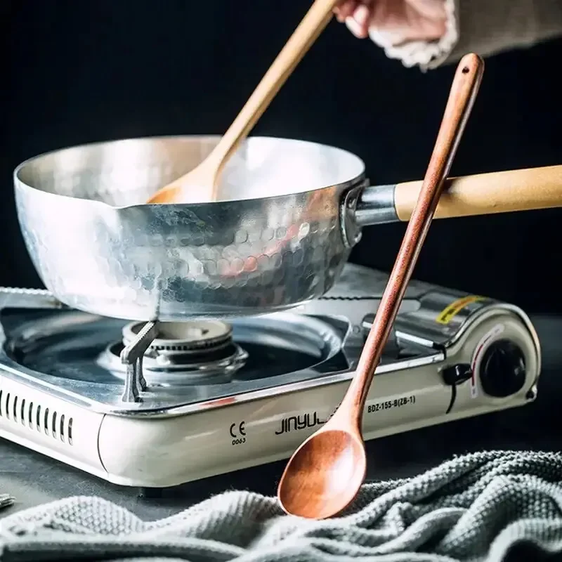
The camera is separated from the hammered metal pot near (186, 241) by 111.6 cm.
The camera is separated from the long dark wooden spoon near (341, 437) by 109.1 cm.
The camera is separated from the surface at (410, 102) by 146.3 cm.
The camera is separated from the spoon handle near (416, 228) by 111.3 cm.
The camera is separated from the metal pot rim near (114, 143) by 133.1 cm.
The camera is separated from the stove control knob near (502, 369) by 125.1 cm.
